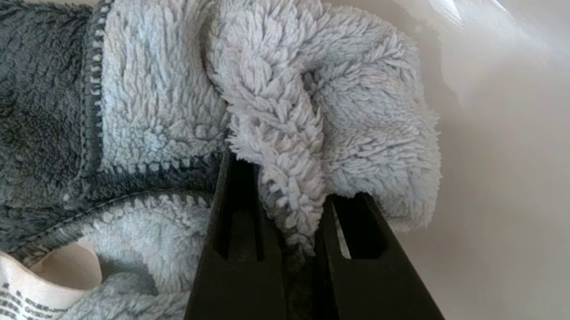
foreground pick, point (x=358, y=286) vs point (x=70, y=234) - Point (x=358, y=286).
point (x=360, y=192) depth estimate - 4.0 inches.
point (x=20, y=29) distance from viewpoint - 4.3 inches.
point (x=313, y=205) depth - 3.7 inches.
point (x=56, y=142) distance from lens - 4.4 inches.
